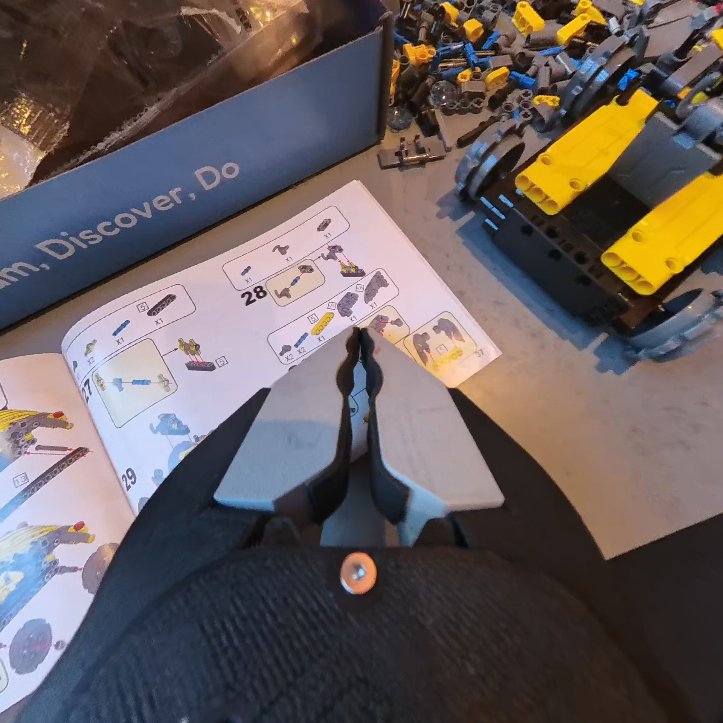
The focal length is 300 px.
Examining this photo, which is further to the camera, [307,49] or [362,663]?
[307,49]

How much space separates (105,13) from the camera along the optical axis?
11.3 centimetres

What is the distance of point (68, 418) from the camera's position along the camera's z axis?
0.461 feet

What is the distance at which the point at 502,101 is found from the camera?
18.1 centimetres

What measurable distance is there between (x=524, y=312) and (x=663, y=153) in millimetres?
72

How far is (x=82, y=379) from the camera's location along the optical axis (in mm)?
147

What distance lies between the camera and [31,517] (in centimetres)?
12.2

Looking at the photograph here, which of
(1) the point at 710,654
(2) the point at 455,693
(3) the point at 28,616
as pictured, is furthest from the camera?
(1) the point at 710,654

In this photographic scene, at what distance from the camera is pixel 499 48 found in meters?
0.188

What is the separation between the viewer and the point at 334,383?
0.097m

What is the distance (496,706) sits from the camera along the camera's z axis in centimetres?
3.8

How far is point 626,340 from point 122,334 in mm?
246

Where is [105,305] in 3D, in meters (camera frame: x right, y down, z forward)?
(-0.125, -0.027, 0.148)

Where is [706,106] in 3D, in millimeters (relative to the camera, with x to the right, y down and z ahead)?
(100, -74, 88)

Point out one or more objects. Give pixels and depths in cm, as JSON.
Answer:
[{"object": "open instruction booklet", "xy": [234, 313], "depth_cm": 15.6}, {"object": "open dark blue box", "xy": [196, 156], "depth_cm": 13.1}]

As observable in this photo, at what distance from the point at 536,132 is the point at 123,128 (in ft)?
0.681

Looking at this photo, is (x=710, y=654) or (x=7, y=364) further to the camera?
(x=710, y=654)

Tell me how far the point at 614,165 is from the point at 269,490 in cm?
16.9
